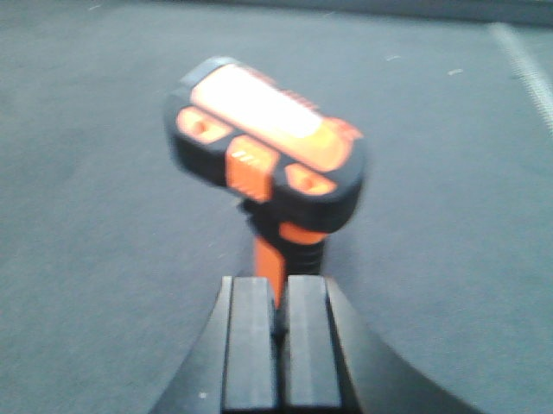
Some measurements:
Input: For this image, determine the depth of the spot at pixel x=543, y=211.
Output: 0.418 metres
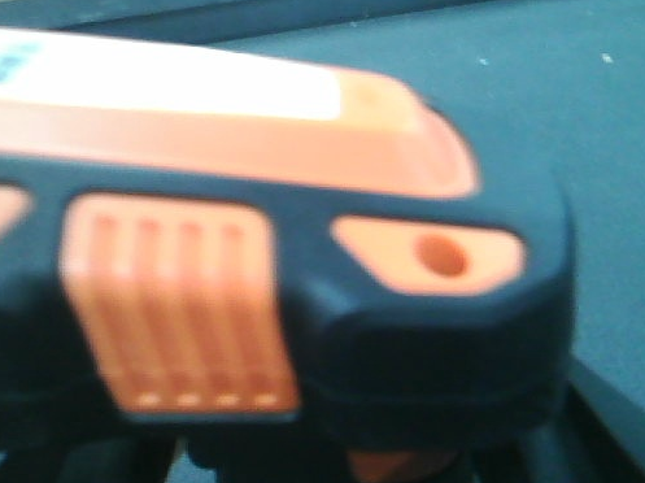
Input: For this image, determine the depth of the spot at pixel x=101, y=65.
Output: 0.076 metres
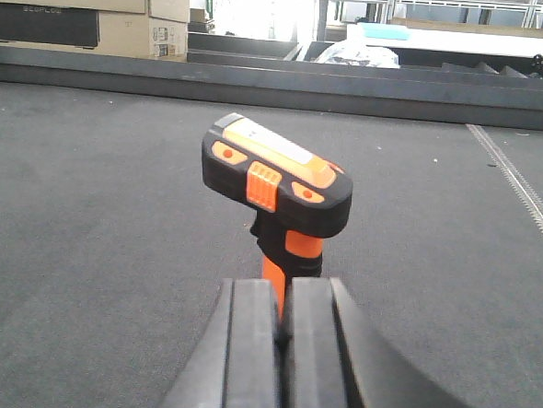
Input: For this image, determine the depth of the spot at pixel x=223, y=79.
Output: 0.954 metres
